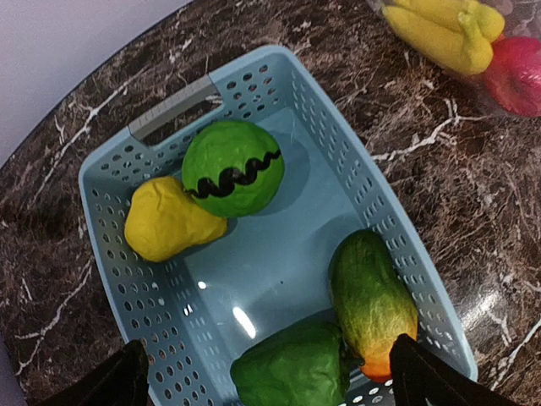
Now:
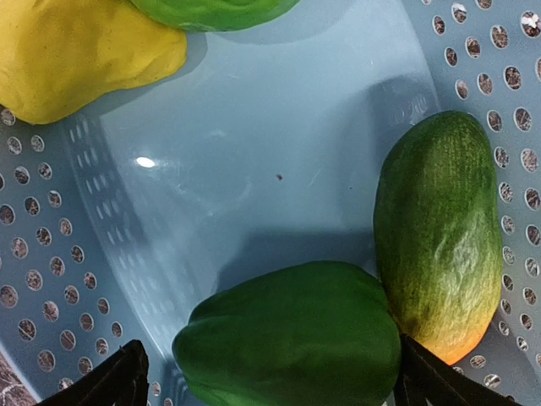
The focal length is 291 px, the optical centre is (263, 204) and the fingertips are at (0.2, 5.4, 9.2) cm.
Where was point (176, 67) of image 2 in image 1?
[223, 233]
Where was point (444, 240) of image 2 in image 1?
[353, 294]
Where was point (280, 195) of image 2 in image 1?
[283, 291]
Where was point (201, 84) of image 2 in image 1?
[236, 240]
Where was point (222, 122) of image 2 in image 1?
[248, 257]
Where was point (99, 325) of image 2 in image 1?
[186, 369]
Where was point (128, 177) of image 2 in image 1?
[202, 290]
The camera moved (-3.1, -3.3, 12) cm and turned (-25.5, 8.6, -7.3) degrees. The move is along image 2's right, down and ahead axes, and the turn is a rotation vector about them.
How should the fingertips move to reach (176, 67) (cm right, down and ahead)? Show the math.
In image 1: (223, 233)
Lens distortion: too large to triangulate
Depth by eye ≈ 11.5 cm
Right of the camera ≈ -3.9 cm
Down from the camera ≈ -6.0 cm
From the fingertips = (right, down, depth) − fingertips = (-3.9, -6.0, 11.5) − (0.2, 5.4, 9.2) = (-4.1, -11.4, 2.3) cm
If I closed now, would that point be between the fingertips? no
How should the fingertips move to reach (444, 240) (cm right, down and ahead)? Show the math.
In image 1: (353, 294)
Lens distortion: too large to triangulate
Depth by eye ≈ 8.5 cm
Right of the camera ≈ 6.1 cm
Down from the camera ≈ 1.2 cm
From the fingertips = (right, down, depth) − fingertips = (6.1, 1.2, 8.5) − (0.2, 5.4, 9.2) = (5.9, -4.2, -0.7) cm
If I closed now, would that point be between the fingertips? no
